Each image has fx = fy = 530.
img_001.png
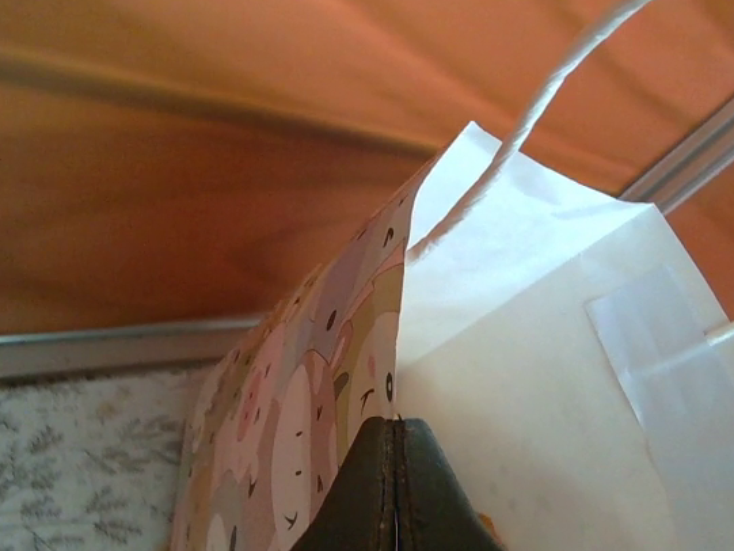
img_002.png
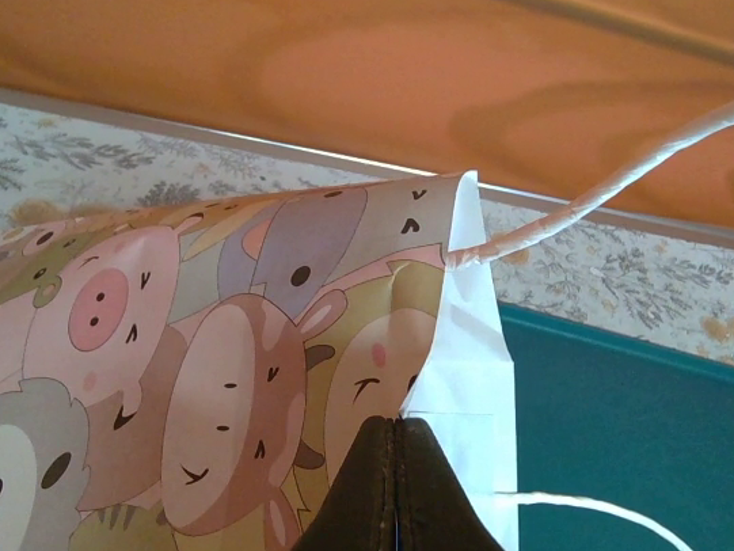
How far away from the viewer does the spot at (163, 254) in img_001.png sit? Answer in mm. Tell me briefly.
Roughly 354 millimeters.
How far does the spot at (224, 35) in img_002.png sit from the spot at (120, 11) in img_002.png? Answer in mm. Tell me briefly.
Close to 83 millimeters.
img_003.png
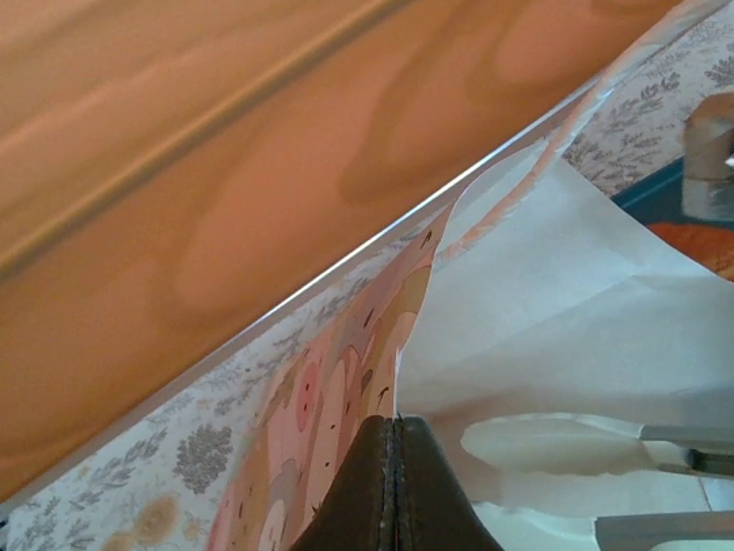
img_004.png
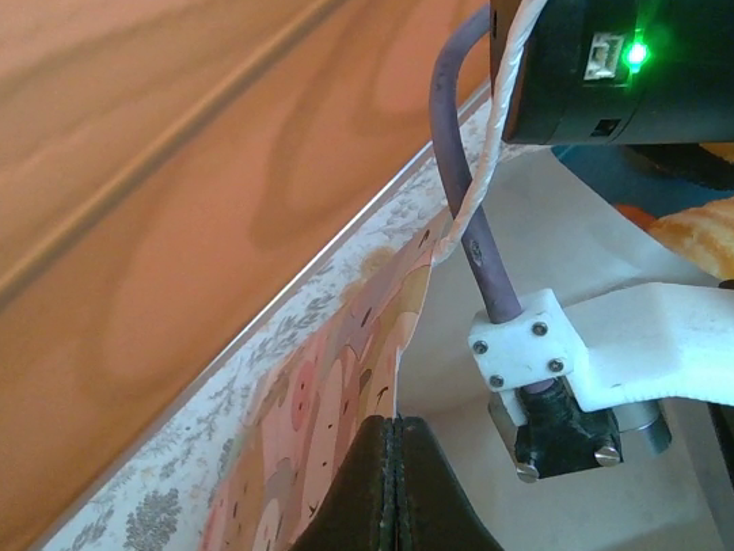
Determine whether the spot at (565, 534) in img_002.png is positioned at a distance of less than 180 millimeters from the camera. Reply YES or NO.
NO.
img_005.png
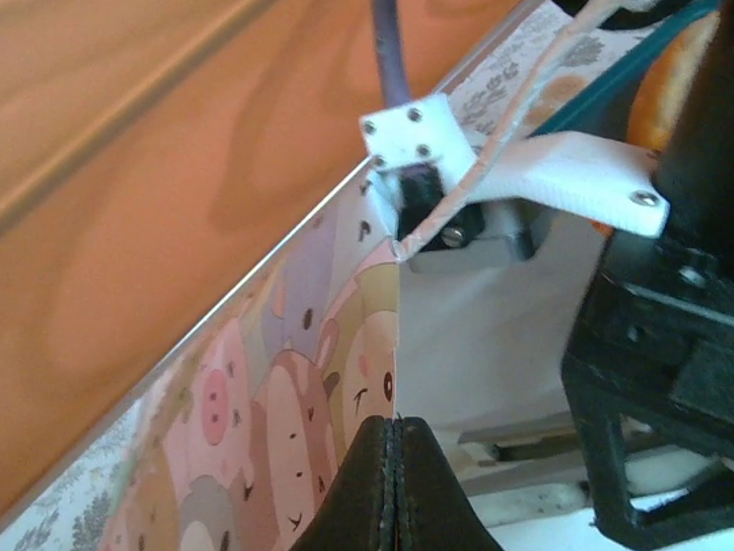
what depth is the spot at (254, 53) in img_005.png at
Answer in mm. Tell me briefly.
It's roughly 486 millimeters from the lens.
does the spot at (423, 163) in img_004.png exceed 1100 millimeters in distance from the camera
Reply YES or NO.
NO.
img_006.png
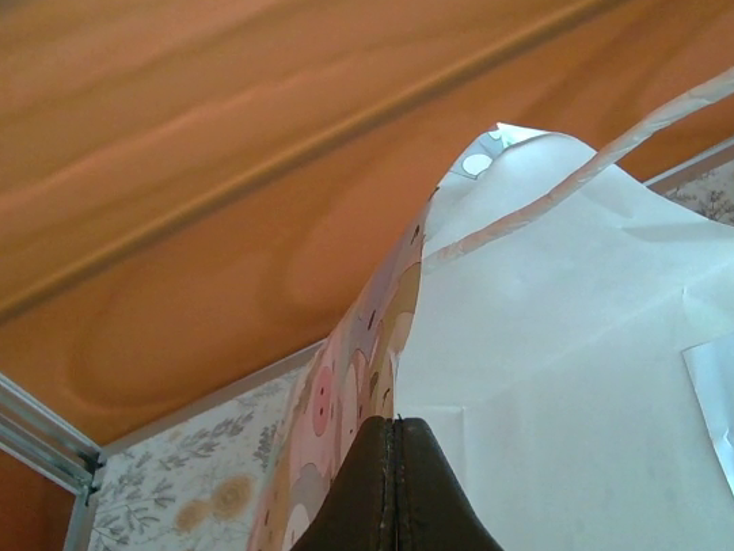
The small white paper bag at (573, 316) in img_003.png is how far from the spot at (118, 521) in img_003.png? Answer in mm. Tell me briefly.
Straight line: 420 millimeters.
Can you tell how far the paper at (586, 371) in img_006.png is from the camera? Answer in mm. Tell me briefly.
224 millimeters, roughly.
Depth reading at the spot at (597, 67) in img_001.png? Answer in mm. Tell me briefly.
About 361 millimeters from the camera.
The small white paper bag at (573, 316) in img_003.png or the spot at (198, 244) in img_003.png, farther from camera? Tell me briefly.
That's the spot at (198, 244) in img_003.png.
